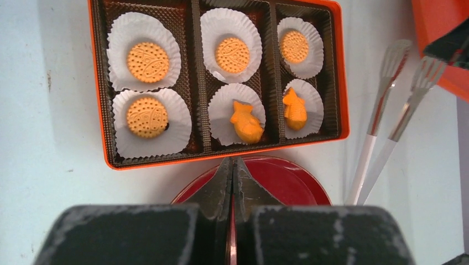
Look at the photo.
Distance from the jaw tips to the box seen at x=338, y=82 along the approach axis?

Counting only the direction the gripper points, the box seen at x=338, y=82 is ahead of the jaw tips by 19.9 cm.

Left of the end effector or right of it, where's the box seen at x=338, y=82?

To bring the tool in line with the box seen at x=338, y=82, nudge it right.

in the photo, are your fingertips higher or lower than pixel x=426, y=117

The fingertips are lower in the photo.

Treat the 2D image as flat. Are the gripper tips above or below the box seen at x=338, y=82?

The gripper tips appear below the box seen at x=338, y=82 in the 2D image.

